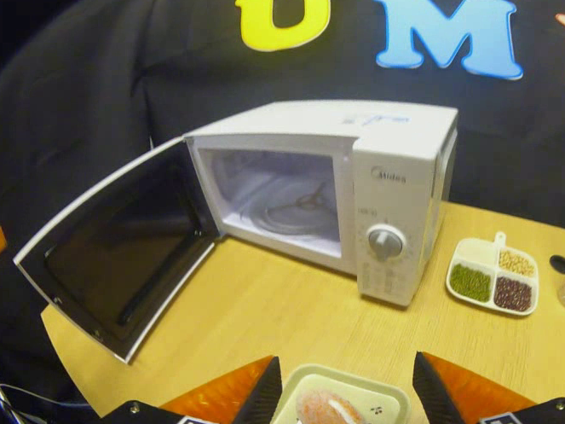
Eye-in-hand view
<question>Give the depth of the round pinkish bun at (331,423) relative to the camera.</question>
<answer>Looks like 17.3 cm.</answer>
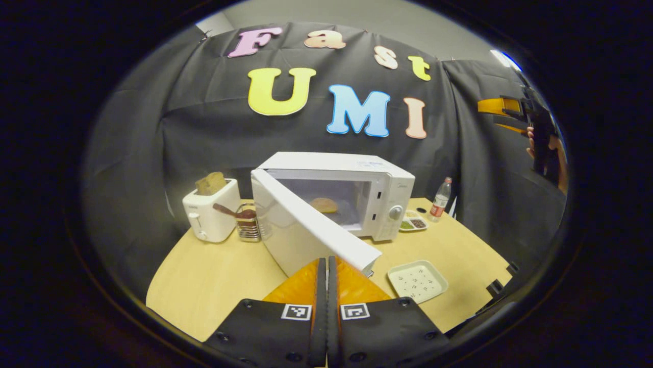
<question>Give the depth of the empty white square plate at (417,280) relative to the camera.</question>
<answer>Looks like 33.1 cm.</answer>
